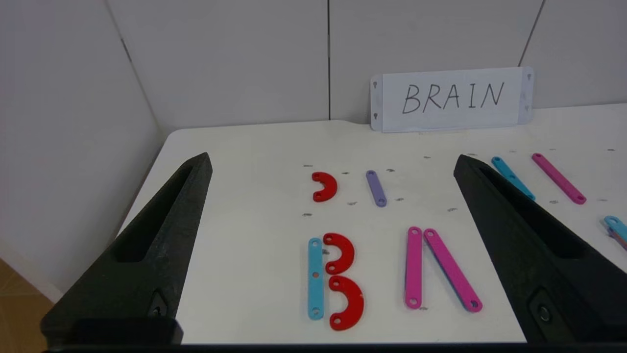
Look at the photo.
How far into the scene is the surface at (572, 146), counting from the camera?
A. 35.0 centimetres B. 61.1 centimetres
B
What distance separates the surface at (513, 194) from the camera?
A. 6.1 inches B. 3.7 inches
B
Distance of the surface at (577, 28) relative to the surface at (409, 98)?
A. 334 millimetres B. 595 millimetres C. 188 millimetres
A
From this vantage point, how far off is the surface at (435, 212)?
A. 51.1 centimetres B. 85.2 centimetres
A
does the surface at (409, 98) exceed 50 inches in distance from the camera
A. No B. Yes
A
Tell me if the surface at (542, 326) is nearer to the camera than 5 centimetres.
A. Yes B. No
B
